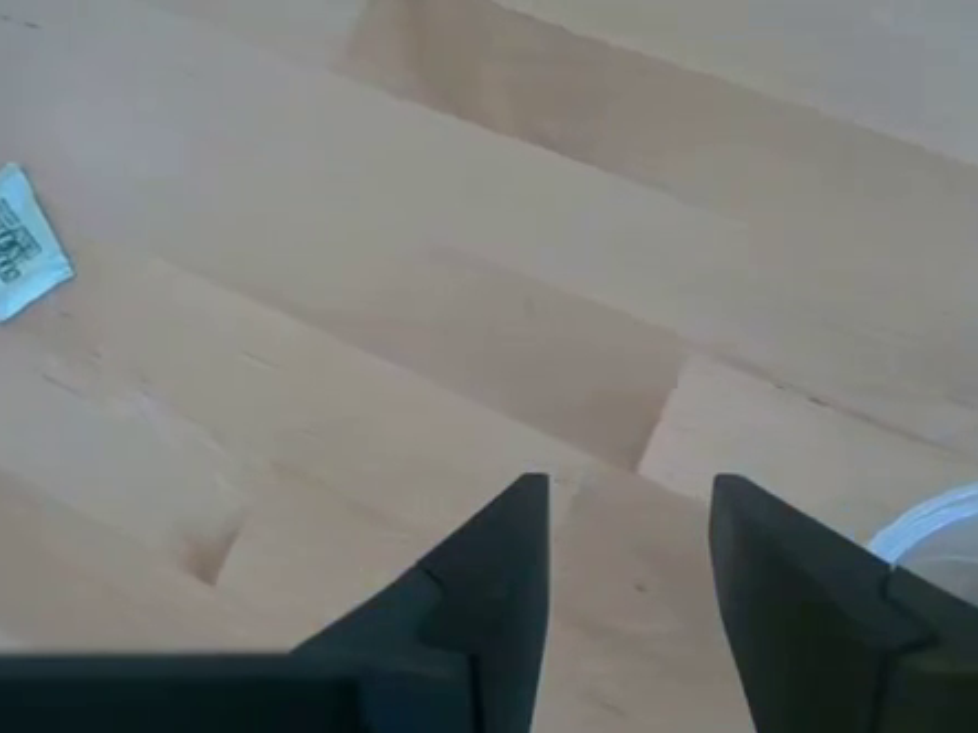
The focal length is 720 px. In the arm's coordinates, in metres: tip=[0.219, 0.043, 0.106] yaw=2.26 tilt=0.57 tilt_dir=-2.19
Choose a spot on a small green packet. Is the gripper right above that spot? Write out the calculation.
Small green packet: pixel (14, 255)
Going straight down, the gripper lands at: (668, 529)
Error right in the image ≈ -0.251 m
Error up in the image ≈ 0.104 m
Image right, in the arm's axes = (cos(yaw), sin(yaw)) = (cos(2.26), sin(2.26)) = (-0.636, 0.772)
Image up, in the arm's axes = (-sin(yaw), cos(yaw)) = (-0.772, -0.636)
Move = error right × image right + error up × image up = -0.251 × (-0.636, 0.772) + 0.104 × (-0.772, -0.636) = (0.079, -0.260) m
Goal = tip + move = (0.219, 0.043) + (0.079, -0.260) = (0.298, -0.217) m
Length of the move = √(0.079² + (-0.260)²) = 0.272 m
Lined up (within 0.02 m)? 0.272 ≥ 0.02, so no
